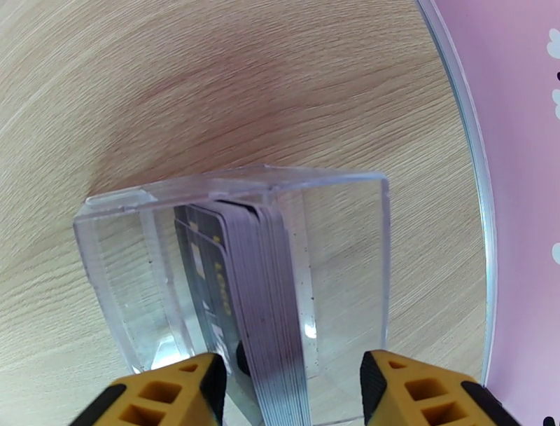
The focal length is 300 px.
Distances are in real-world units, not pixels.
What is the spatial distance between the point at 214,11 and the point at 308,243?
0.418 feet

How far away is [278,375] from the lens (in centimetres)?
8.1

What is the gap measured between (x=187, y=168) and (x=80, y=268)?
0.259ft

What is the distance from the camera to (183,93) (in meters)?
0.119

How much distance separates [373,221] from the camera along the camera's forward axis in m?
0.154

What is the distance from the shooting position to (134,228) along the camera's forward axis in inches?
4.93

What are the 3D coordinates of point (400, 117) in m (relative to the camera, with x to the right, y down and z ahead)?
(0.062, -0.057, 0.147)

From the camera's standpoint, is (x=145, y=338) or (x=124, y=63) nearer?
(x=124, y=63)

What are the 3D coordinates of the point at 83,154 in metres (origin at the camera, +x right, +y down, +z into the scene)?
(-0.099, -0.031, 0.112)

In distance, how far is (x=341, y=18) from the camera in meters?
0.128

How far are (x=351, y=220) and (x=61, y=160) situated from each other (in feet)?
0.504

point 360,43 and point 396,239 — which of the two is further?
point 396,239

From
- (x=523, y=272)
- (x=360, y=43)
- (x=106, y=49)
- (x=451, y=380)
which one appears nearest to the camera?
(x=451, y=380)

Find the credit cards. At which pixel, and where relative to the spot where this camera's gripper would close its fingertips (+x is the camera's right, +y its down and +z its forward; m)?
(238, 280), offset (-0.015, -0.034, -0.017)

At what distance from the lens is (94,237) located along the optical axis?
12.0 cm

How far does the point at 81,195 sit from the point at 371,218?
15.0cm

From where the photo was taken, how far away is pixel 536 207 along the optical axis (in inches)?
7.38

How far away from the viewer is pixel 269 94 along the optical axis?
12.9cm

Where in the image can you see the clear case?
[350,231]
